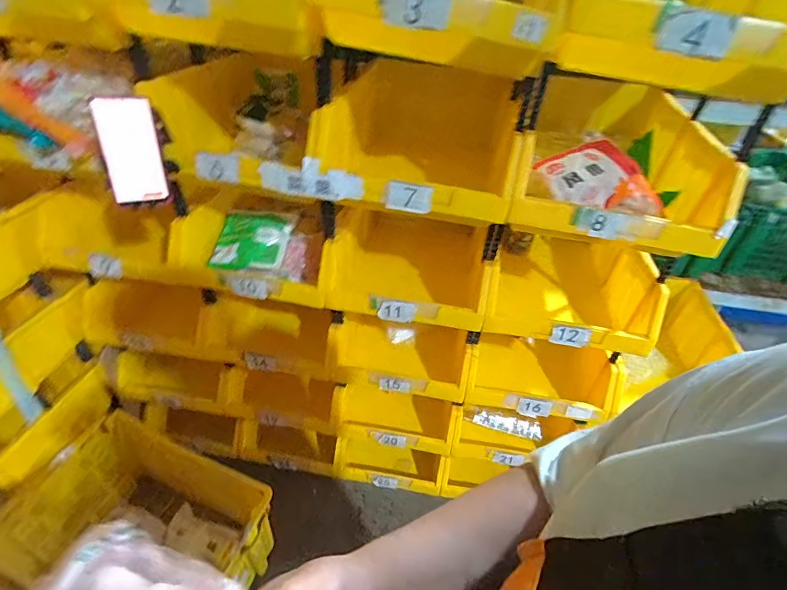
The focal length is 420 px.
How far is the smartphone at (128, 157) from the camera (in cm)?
64.3
